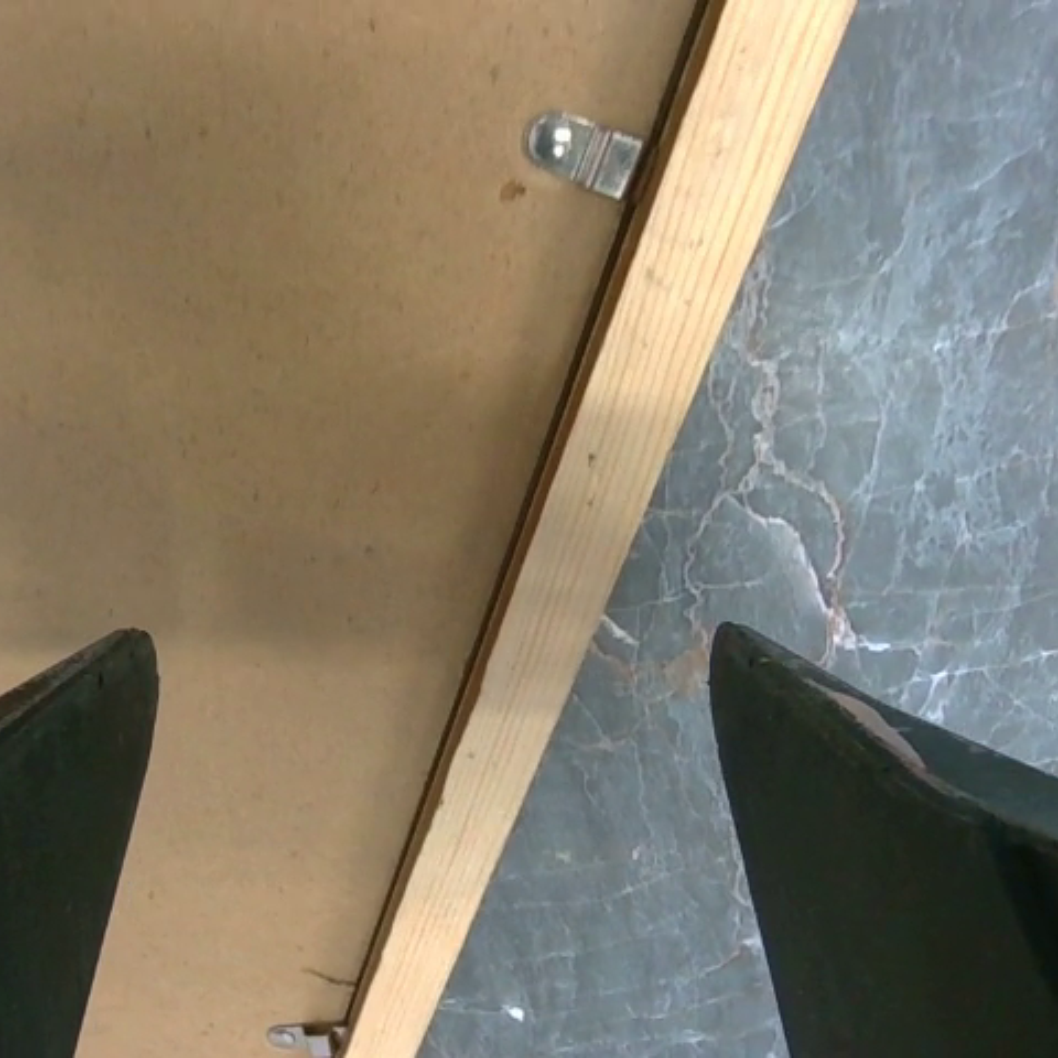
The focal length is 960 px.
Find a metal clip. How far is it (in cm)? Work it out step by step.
Pixel: (587, 153)
Edges: (526, 131), (634, 171)
Span in pixels = √((634 - 526)² + (171 - 131)²) = 115 px
Physical span ≈ 1.5 cm
Depth = focal length × physical span / span in pixels = 960 × 1.5 / 115 = 12.5 cm
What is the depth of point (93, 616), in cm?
16.5
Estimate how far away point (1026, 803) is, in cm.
8.0
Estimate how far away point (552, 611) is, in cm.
15.1
